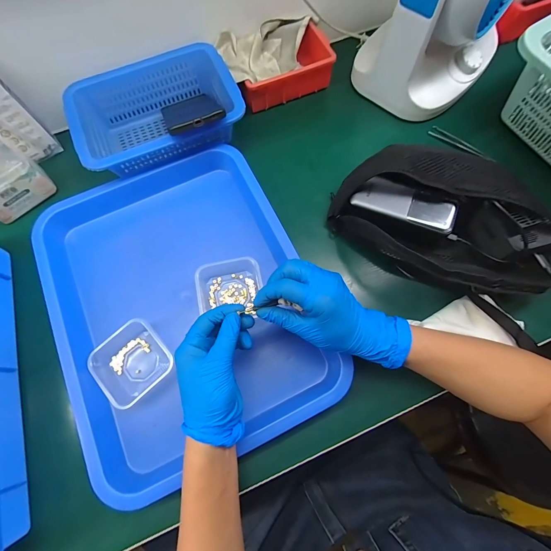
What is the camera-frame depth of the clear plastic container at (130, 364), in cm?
36.6
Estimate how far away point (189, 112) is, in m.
0.43
